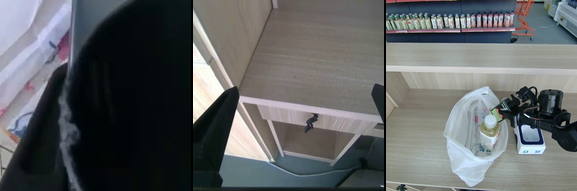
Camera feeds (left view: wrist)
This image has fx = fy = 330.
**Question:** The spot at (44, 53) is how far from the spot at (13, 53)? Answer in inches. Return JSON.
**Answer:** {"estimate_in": 1.0}

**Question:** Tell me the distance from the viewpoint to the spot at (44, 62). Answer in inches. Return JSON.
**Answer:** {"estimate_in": 10.4}

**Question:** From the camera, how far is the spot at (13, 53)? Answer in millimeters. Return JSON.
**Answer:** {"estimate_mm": 269}

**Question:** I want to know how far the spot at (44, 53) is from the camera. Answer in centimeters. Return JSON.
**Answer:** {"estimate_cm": 26.5}

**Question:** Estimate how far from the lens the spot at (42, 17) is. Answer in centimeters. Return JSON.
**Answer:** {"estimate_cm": 27.2}

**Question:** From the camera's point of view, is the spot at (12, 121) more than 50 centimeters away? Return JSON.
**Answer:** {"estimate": false}

